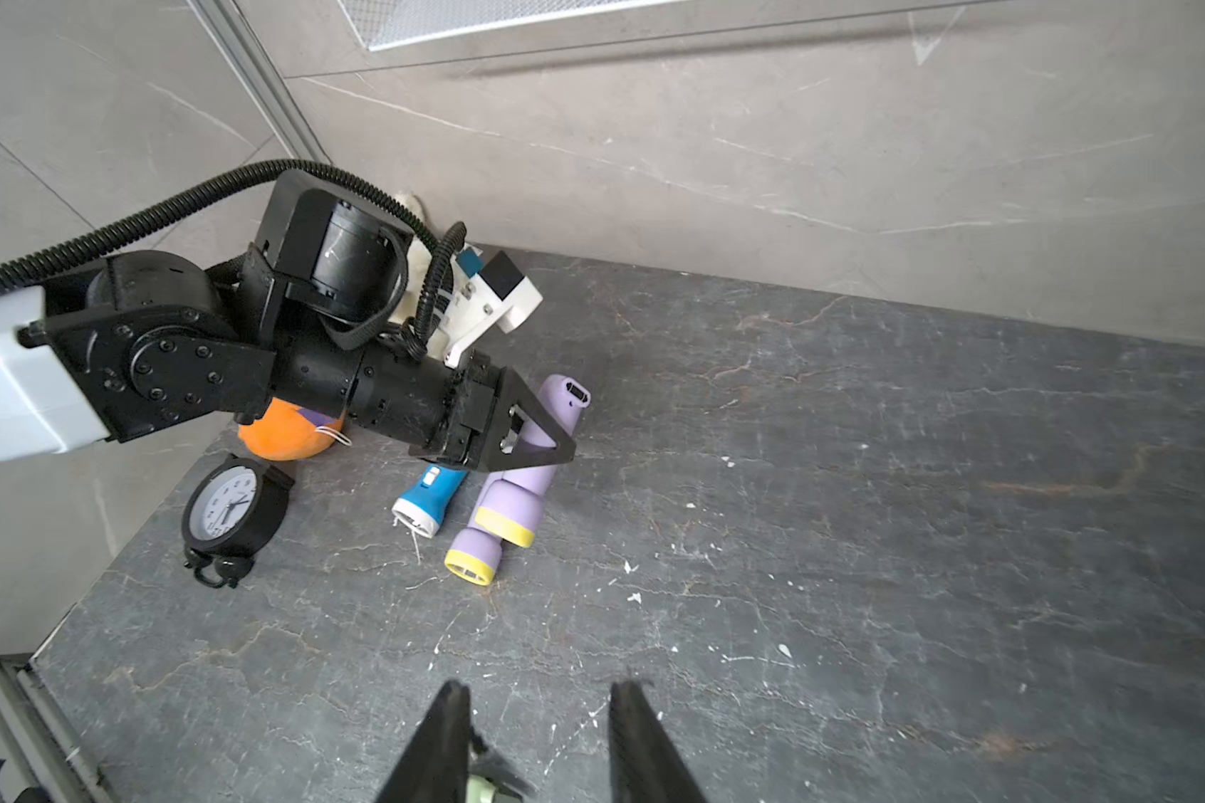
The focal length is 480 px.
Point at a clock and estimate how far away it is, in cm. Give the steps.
Location: (238, 502)
Edges: (194, 574), (265, 463)
Apparent size = sqrt((265 - 194)^2 + (574 - 463)^2) = 132 px
Real size ≈ 13.8 cm
Depth = focal length * real size / apparent size = 480 * 13.8 / 132 = 50.2 cm
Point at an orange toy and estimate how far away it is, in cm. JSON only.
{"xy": [295, 431], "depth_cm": 51.2}
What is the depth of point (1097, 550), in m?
0.323
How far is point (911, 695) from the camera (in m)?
0.312
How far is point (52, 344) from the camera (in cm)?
18.2
